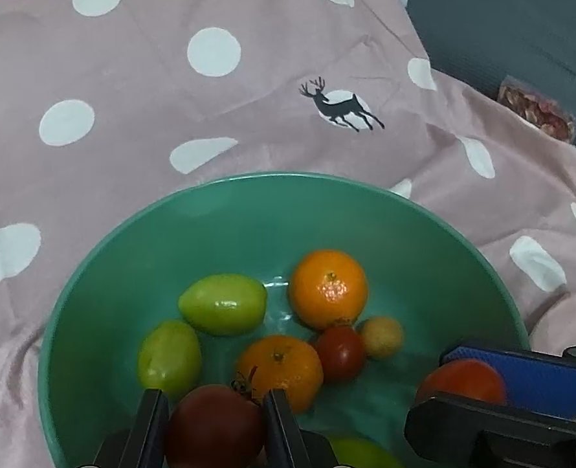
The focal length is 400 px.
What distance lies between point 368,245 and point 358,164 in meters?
0.171

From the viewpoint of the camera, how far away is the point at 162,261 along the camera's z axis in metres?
0.209

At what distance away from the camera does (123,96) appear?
1.417ft

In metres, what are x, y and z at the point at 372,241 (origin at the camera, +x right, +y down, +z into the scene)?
(0.049, 0.003, 0.229)

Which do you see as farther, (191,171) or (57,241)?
(191,171)

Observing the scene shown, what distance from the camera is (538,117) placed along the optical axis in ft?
1.495

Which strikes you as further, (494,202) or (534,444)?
(494,202)

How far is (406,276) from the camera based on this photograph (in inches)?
8.84

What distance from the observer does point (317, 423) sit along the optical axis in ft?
0.615

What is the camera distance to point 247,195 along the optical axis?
0.224m

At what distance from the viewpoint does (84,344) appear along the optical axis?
0.156 meters

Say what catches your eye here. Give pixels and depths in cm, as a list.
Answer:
- small red tomato (340, 352): 19.7 cm
- dark red tomato (214, 433): 9.4 cm
- green bowl (104, 309): 17.5 cm
- small yellow fruit (382, 336): 21.2 cm

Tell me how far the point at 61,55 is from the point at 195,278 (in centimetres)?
38.3

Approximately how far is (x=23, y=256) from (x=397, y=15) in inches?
22.54

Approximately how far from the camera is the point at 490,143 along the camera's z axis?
506 mm

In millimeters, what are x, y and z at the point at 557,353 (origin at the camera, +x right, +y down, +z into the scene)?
(198, 73, 230)

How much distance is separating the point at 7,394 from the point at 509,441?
217mm

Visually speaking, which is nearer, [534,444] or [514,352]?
[534,444]
